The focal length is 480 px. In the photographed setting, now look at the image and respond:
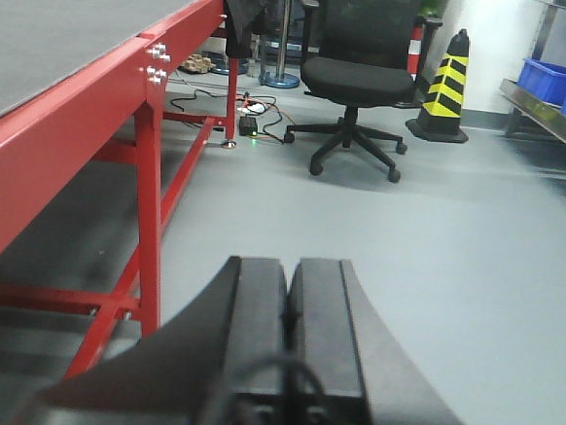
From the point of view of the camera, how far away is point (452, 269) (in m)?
1.716

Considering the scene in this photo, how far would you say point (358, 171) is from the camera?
2337mm

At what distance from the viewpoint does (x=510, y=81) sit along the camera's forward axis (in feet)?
9.295

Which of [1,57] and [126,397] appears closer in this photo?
[126,397]

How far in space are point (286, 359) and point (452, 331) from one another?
1.485 metres

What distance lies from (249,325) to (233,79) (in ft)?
7.585

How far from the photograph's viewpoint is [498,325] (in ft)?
4.892

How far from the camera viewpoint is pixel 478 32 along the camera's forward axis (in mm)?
2856

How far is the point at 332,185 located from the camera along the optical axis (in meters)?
2.192

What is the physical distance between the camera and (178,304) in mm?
1414

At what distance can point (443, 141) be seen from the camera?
2.832 metres

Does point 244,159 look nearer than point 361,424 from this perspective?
No

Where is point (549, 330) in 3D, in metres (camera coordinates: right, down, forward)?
(0.806, 0.354, 1.500)

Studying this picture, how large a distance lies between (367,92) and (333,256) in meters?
0.732

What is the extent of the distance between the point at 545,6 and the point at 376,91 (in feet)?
4.799

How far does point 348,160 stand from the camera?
2445mm

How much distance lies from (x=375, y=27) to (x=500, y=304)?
1.441 m

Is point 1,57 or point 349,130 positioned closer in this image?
point 1,57

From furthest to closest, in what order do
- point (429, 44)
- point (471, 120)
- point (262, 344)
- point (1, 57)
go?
point (471, 120)
point (429, 44)
point (1, 57)
point (262, 344)

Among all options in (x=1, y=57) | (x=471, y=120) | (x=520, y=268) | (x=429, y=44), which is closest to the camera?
(x=1, y=57)

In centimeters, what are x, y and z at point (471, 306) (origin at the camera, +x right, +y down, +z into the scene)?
(59.1, 29.5, 155.2)

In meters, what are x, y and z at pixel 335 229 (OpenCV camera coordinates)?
(0.199, 0.062, 1.862)

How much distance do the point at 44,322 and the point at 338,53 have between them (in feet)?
5.971
